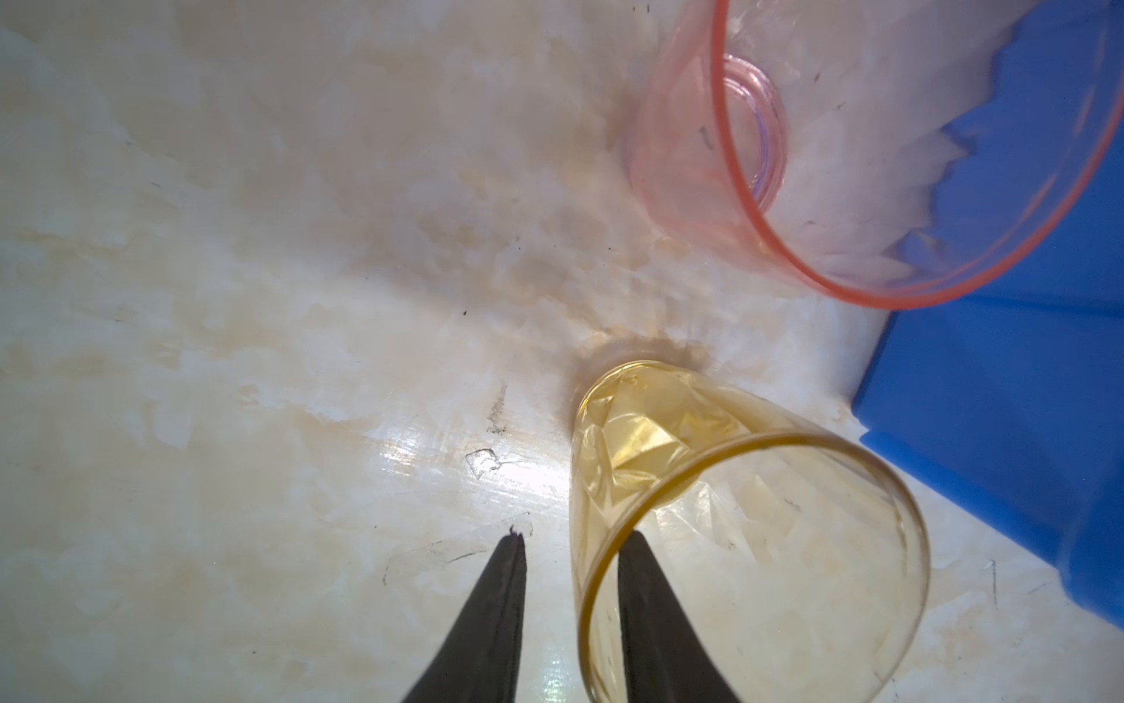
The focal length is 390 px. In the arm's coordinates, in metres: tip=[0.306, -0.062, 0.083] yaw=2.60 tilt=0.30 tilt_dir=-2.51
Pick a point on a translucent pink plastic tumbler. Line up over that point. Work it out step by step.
Translucent pink plastic tumbler: pixel (868, 144)
Where the gripper would land: (565, 564)
Gap right in the image ≈ 0.136 m
Gap up in the image ≈ 0.109 m
Image right, in the arm's axes = (cos(yaw), sin(yaw)) = (cos(2.60), sin(2.60)) = (-0.857, 0.516)
Image up, in the arm's axes = (-sin(yaw), cos(yaw)) = (-0.516, -0.857)
Move = gap right · image right + gap up · image up = 0.136 · (-0.857, 0.516) + 0.109 · (-0.516, -0.857) = (-0.173, -0.023) m
Goal = tip + move = (0.306, -0.062) + (-0.173, -0.023) = (0.133, -0.085) m
Length of the move = √((-0.173)² + (-0.023)²) = 0.175 m
Lined up already (within 0.02 m)? 0.175 ≥ 0.02, so no
